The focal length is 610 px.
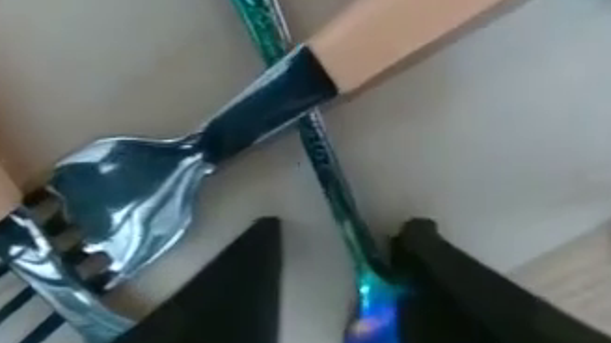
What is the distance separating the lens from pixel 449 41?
88 millimetres

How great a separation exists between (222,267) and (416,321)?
0.029 meters

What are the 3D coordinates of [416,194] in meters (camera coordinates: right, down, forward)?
(0.017, 0.004, 0.097)

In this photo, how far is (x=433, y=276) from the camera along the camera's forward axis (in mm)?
82

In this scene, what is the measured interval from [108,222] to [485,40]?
0.201 feet

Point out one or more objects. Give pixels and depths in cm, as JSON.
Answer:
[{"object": "slim blue patterned metal fork", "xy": [317, 159], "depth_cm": 9.0}]

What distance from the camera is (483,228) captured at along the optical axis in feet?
0.330

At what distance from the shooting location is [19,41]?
0.254 feet

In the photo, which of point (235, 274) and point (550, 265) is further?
point (550, 265)

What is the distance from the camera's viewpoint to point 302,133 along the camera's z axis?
8.7cm

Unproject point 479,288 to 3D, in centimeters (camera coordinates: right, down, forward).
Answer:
(2.2, 1.5, 7.8)

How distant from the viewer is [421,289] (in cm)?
8.6

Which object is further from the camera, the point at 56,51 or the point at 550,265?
the point at 550,265

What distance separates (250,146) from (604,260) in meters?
0.065

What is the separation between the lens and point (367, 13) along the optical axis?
79mm

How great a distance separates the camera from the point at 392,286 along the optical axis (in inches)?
3.97
